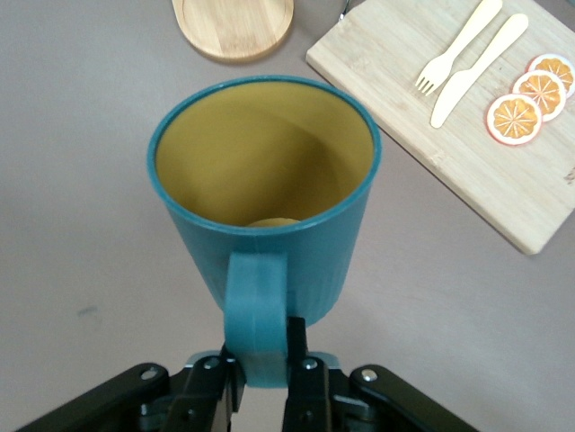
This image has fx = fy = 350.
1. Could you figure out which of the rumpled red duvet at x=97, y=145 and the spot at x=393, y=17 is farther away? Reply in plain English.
There isn't a rumpled red duvet in this view.
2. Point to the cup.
x=261, y=180
